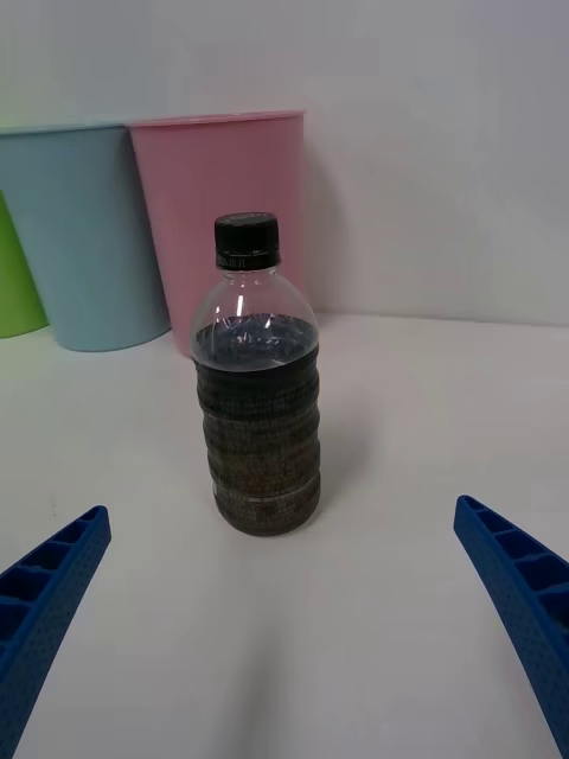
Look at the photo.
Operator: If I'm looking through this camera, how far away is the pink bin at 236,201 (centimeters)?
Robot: approximately 39.3 centimeters
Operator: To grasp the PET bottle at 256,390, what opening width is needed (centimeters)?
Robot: approximately 6.4 centimeters
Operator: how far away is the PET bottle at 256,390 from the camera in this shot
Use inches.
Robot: approximately 9.1 inches
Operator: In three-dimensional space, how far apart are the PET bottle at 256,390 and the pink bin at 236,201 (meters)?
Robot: approximately 0.228 meters
